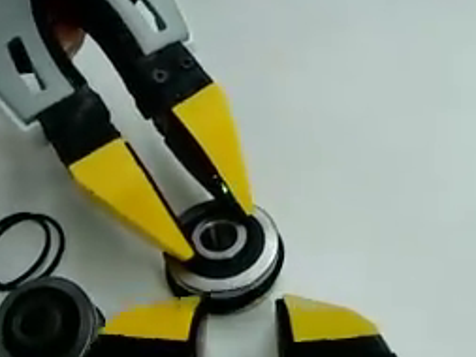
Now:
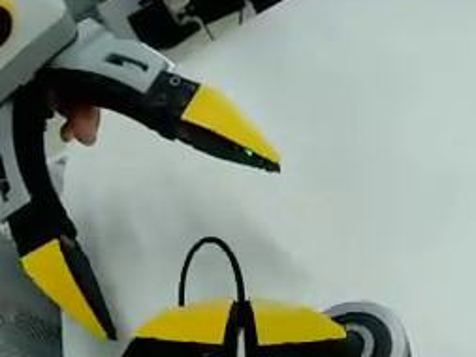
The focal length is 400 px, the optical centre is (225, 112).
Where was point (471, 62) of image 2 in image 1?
[404, 55]
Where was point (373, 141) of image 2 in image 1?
[286, 94]
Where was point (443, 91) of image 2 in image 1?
[368, 70]
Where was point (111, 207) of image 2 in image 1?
hidden
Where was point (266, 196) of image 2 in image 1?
hidden
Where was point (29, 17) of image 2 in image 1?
moved
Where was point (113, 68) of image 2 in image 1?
moved
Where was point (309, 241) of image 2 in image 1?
hidden
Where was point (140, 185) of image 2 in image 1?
hidden
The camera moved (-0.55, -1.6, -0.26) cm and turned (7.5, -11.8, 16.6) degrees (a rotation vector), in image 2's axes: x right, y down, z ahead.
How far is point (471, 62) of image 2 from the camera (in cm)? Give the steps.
Same point in image 1: (404, 55)
Lens distortion: too large to triangulate
Estimated depth ≈ 24.6 cm
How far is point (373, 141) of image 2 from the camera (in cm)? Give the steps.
Same point in image 1: (286, 94)
Lens distortion: too large to triangulate
Estimated depth ≈ 23.5 cm
